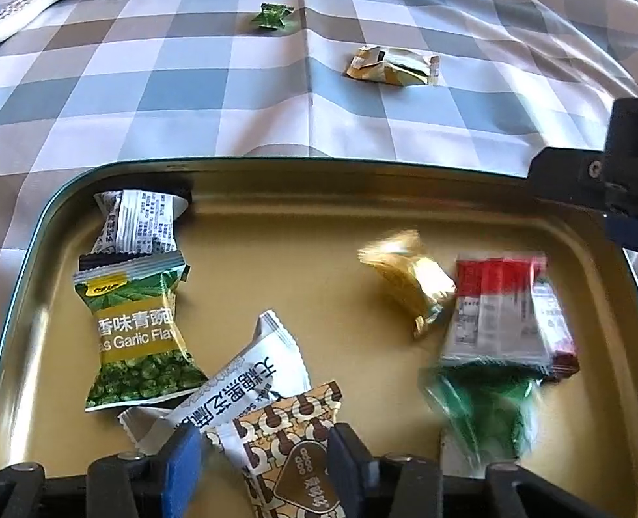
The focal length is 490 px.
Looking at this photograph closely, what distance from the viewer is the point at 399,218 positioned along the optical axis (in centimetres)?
26.4

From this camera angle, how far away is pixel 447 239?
262 millimetres

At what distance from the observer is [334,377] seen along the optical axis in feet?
0.688

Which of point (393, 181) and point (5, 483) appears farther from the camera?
point (393, 181)

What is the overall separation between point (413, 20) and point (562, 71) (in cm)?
17.2

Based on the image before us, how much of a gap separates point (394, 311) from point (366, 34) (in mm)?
323

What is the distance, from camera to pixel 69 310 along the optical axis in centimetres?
20.7

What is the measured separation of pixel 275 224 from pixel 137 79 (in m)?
0.206

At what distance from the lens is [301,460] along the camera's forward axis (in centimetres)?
16.1

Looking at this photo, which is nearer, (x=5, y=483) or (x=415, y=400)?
(x=5, y=483)

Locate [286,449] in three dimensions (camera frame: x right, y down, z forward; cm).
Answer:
(-1.1, 6.8, 16.3)

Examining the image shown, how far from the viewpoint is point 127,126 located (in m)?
0.316

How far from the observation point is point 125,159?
0.293 m

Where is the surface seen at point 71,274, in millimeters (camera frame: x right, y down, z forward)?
(-122, 5, 219)

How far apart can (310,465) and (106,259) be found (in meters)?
0.128

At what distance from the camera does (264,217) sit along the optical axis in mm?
256

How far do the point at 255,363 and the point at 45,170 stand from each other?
211mm

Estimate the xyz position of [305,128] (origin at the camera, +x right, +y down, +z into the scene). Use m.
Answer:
(-0.008, -0.084, 0.303)

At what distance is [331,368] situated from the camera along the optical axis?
212 millimetres

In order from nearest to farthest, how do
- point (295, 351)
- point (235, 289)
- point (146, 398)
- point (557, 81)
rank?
point (146, 398) < point (295, 351) < point (235, 289) < point (557, 81)

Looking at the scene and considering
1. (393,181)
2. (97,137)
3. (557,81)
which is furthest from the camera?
(557,81)

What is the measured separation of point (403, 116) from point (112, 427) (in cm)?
29.0
